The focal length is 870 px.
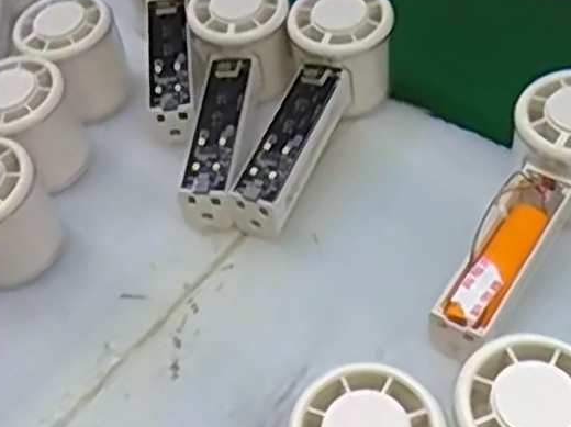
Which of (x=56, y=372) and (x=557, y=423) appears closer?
(x=557, y=423)

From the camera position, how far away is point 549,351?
336 millimetres

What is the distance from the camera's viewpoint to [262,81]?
508 mm

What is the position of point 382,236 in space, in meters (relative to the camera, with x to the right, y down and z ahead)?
(0.050, 0.012, 0.450)

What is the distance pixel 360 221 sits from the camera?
45.7 cm

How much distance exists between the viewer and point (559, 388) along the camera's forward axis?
12.69 inches

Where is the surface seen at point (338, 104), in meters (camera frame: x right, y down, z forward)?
(0.030, -0.061, 0.489)

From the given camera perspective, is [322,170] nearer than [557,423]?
No

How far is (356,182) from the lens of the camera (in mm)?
475

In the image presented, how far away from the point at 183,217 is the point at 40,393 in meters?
0.119

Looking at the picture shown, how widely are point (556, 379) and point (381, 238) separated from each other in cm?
14.3

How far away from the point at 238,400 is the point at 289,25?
212 mm

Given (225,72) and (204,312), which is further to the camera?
(225,72)

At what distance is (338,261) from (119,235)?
11.9 cm

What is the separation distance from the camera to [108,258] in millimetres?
455

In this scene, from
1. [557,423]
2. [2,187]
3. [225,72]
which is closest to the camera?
[557,423]

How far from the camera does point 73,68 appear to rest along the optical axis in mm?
497

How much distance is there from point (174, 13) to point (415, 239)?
20.8 cm

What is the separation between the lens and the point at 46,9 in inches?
19.92

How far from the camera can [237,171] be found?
17.76 inches

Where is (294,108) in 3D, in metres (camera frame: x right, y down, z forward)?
(0.005, -0.056, 0.463)

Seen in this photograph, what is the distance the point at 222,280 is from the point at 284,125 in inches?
3.43

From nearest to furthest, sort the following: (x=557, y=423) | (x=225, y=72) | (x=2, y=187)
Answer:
(x=557, y=423)
(x=2, y=187)
(x=225, y=72)
